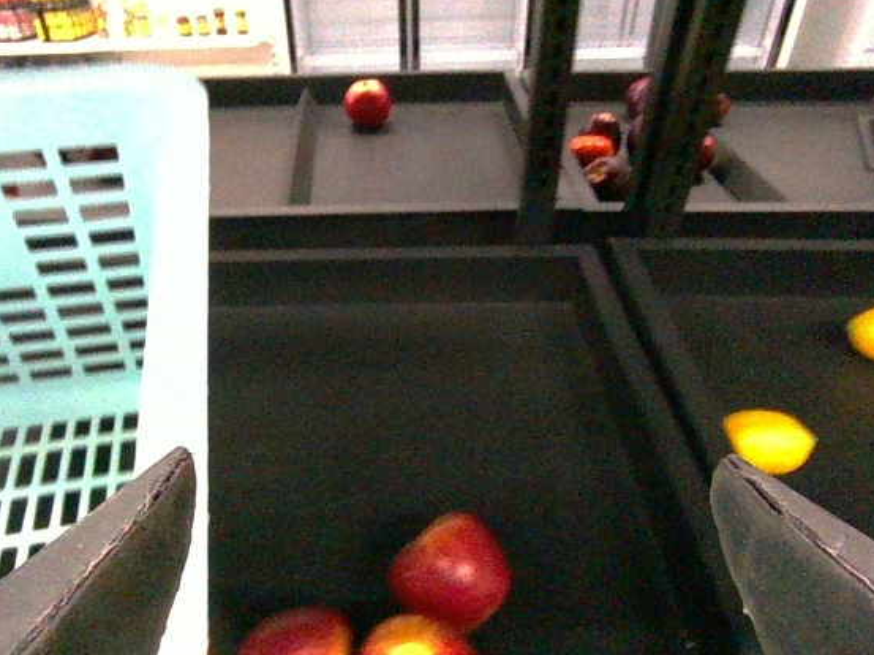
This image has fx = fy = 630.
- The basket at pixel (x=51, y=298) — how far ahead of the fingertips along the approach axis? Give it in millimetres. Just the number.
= 222
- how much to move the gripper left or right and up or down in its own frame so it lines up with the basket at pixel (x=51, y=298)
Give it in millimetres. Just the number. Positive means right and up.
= -197, -82
